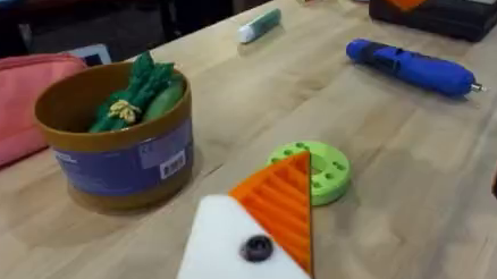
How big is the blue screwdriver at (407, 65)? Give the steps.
Physical size ≈ 21.8 cm
Edge pixels: (347, 46), (485, 90)
Size in the image = sqrt((485 - 347)^2 + (90 - 46)^2) = 145 px
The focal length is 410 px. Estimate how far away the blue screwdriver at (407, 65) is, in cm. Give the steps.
Distance from the camera = focal length * physical size / size in the image = 410 * 21.8 / 145 = 61.6 cm
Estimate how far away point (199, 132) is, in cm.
51.3
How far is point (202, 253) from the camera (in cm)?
14.8
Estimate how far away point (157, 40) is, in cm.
299.0
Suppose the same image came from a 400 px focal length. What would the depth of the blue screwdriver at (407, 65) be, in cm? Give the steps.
Distance from the camera = focal length * physical size / size in the image = 400 * 21.8 / 145 = 60.1 cm
